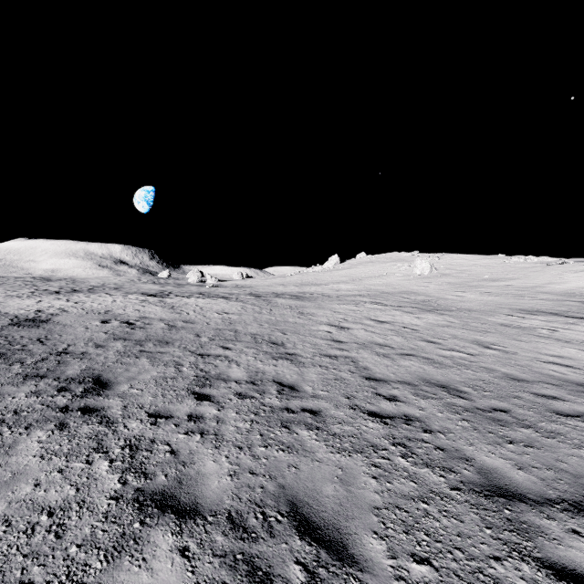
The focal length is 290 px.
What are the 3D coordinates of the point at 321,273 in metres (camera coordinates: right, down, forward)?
(5.86, -3.70, 57.72)

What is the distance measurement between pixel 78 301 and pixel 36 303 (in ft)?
7.60

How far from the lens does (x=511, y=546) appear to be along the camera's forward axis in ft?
9.70

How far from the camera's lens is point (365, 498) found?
3.50 meters

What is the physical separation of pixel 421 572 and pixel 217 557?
72.7 inches

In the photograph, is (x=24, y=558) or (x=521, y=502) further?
(x=521, y=502)

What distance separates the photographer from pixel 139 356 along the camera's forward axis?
8.87 meters

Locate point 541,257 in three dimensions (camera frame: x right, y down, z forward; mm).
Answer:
(37927, -5200, 44375)

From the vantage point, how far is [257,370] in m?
8.02

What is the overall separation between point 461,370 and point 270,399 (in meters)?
6.20

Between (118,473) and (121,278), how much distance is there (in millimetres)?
67353

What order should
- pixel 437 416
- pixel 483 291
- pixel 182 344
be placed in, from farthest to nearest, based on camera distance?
pixel 483 291 > pixel 182 344 > pixel 437 416

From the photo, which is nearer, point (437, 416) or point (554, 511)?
point (554, 511)

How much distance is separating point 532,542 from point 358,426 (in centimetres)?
259

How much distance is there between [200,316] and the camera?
55.0ft

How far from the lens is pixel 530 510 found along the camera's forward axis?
3455 mm

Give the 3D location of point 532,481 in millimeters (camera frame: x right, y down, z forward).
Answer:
(3281, 2584, 3984)

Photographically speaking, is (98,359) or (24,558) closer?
(24,558)

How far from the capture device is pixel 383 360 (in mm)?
9500

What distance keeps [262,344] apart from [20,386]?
6665 mm

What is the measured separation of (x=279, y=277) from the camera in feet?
201

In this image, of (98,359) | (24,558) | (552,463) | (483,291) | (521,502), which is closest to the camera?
(24,558)

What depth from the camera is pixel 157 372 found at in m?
7.51
